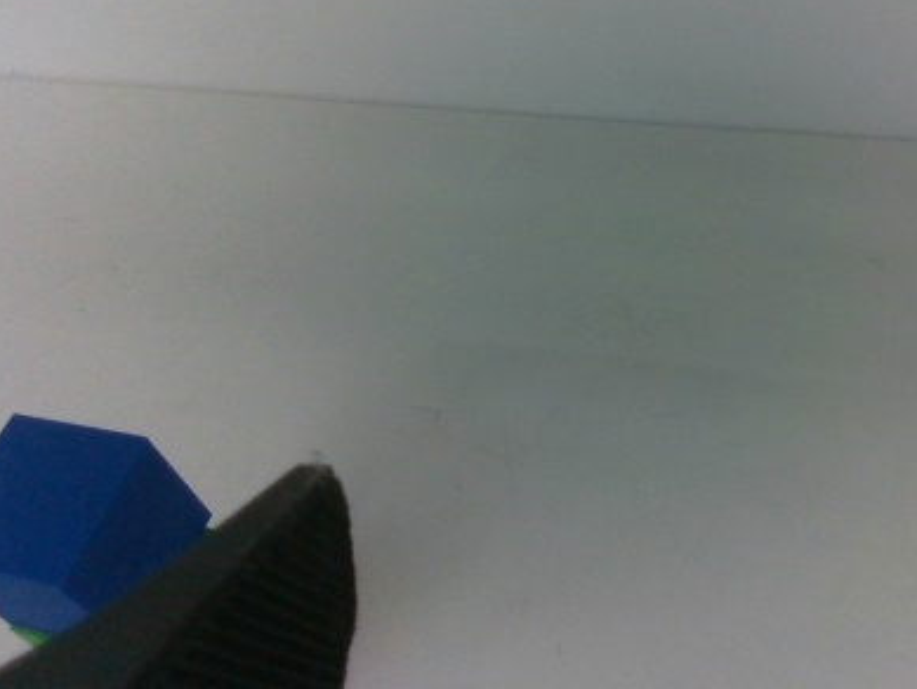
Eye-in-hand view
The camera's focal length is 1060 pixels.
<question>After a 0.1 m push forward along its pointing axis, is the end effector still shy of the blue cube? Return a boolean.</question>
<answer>True</answer>
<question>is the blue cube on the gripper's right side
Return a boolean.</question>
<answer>False</answer>
